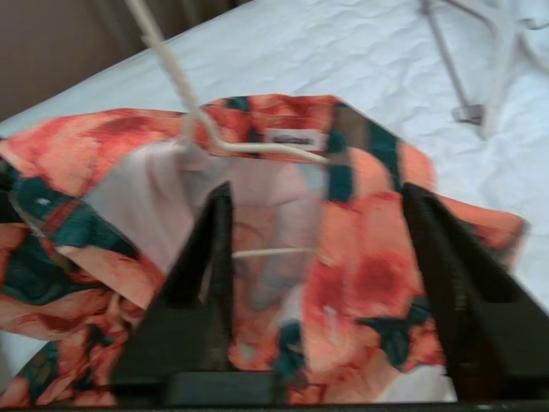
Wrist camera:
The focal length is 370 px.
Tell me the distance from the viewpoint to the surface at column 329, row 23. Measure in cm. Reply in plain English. The surface at column 329, row 23 appears at a camera distance of 74.9 cm.
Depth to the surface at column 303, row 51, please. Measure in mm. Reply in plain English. The surface at column 303, row 51 has a depth from the camera of 723 mm.
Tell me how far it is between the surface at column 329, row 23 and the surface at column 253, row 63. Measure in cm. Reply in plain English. Between the surface at column 329, row 23 and the surface at column 253, row 63, the distance is 17.7 cm.
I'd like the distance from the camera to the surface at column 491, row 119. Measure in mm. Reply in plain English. The surface at column 491, row 119 lies at roughly 546 mm from the camera.
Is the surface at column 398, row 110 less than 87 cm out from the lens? Yes.
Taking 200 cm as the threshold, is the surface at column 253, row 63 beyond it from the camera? No.
